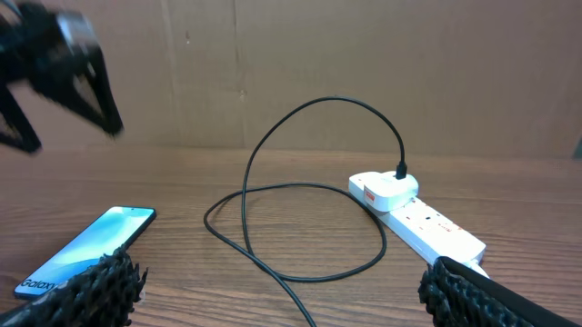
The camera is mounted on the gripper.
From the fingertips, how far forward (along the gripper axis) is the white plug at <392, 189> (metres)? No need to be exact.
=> Estimated 0.26 m.
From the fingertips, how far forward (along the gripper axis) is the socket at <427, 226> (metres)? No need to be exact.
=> Estimated 0.22 m.
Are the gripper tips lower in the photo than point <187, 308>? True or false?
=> False.
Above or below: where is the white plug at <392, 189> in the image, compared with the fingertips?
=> In the image, the white plug at <392, 189> is above the fingertips.
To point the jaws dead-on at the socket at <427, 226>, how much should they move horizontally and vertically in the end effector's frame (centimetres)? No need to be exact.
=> The alignment correction needed for the socket at <427, 226> in the end effector's frame is 17 cm to the right and 15 cm down.
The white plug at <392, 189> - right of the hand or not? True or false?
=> true
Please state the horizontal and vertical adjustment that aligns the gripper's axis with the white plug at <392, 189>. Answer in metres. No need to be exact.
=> Move 0.13 m to the right and 0.12 m down.
